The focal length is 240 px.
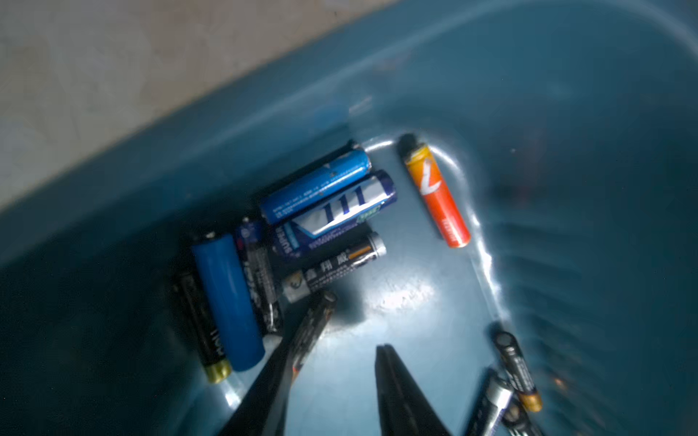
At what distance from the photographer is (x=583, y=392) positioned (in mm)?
106

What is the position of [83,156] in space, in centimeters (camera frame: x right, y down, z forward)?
(-8.9, -2.0, 8.4)

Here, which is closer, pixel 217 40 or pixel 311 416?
pixel 217 40

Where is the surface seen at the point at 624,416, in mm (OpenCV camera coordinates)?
(109, 70, 93)

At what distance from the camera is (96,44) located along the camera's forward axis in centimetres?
7.9

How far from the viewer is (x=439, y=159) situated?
0.10m

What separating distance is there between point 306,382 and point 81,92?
13.3 centimetres

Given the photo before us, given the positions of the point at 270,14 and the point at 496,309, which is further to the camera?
the point at 496,309

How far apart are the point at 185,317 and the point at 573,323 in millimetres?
149

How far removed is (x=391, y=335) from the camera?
11.3cm

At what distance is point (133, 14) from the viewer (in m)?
0.08

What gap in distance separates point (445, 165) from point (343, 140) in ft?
0.15

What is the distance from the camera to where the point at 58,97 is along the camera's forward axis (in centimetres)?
8.0

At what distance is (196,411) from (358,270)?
82 mm

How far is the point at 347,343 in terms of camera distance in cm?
11.0

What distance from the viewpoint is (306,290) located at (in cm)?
9.4

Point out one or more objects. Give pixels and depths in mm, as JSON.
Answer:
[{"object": "batteries", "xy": [302, 233], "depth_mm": 85}]
